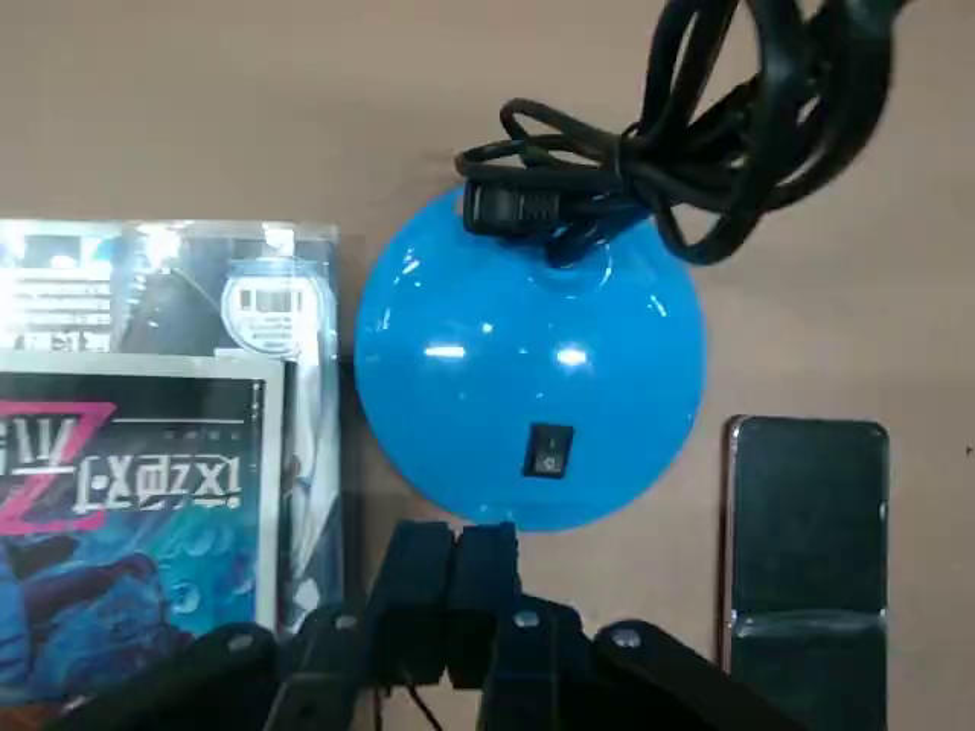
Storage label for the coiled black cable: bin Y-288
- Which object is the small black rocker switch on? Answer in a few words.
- The shiny blue round object.
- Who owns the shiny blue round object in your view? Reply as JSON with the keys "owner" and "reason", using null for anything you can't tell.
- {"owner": null, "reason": "The photo doesn't show who owns it."}
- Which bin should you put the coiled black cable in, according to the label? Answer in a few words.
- Bin Y-288.
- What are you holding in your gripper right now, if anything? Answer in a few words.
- Nothing, it's empty.
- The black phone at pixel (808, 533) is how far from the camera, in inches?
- 9.7 in
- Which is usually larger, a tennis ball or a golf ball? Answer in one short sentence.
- A tennis ball is larger than a golf ball.
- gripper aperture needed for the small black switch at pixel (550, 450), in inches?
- 0.6 in
